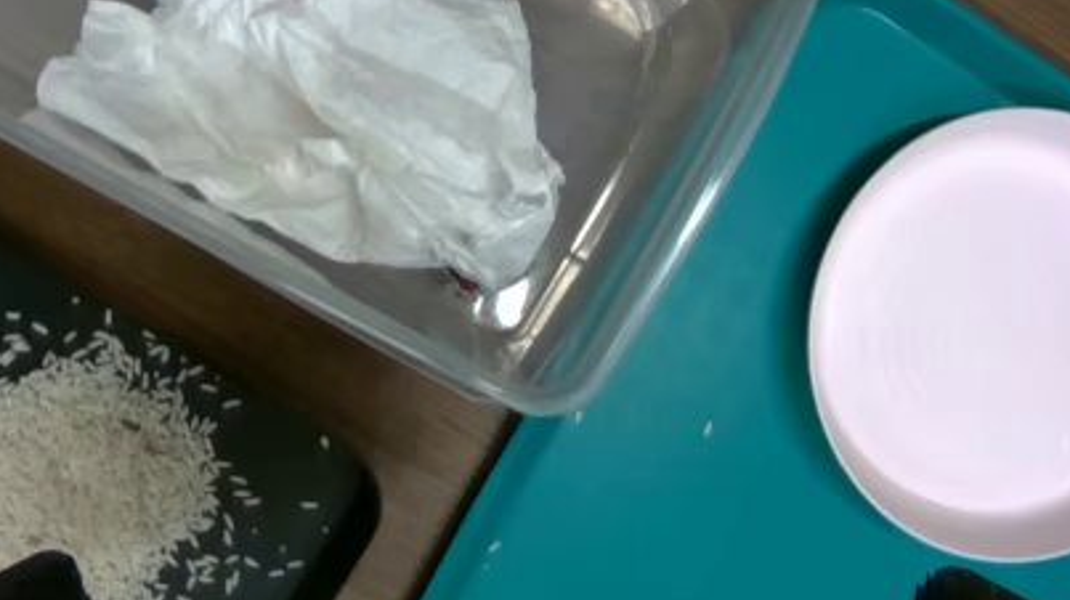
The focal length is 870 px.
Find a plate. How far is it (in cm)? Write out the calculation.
Location: (1018, 309)
Edges: (1019, 110), (1019, 561)
Apparent size = 561 - 110 = 451 px
Real size ≈ 19.2 cm
Depth = focal length · real size / apparent size = 870 · 19.2 / 451 = 37.0 cm
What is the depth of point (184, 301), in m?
0.340
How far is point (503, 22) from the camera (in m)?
0.305
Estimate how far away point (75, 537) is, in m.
0.332
